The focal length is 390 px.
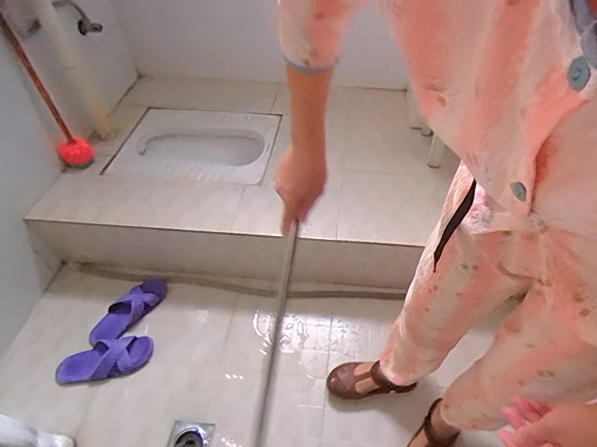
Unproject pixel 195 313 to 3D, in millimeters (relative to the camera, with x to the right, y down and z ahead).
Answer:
(-322, 286, 1279)

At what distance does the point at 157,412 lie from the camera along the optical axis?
107.5 cm

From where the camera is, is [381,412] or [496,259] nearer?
[496,259]

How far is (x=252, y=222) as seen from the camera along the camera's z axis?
1.16m

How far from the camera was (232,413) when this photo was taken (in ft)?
3.47

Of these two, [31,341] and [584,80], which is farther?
[31,341]

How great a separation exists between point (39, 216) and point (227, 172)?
551 mm

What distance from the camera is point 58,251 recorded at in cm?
134.7

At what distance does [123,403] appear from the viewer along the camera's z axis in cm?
109.3

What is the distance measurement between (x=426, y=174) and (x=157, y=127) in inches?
40.41

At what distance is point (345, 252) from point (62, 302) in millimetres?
918

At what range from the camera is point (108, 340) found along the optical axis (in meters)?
1.19

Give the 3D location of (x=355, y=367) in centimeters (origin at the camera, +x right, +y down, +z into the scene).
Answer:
(15.4, 38.6, 104.7)

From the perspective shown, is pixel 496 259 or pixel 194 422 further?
pixel 194 422

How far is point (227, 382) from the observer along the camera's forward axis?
1.11 meters

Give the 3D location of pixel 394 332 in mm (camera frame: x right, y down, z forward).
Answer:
(233, 264, 933)

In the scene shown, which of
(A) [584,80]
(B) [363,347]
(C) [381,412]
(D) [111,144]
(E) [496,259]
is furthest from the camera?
(D) [111,144]

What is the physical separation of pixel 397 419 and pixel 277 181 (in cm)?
77.8

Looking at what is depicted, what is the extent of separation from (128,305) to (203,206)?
0.39 meters

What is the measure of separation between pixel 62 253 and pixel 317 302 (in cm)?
84.9

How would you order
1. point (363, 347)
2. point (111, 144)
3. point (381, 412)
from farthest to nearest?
1. point (111, 144)
2. point (363, 347)
3. point (381, 412)

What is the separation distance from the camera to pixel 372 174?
4.111 ft

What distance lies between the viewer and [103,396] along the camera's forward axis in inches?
43.17
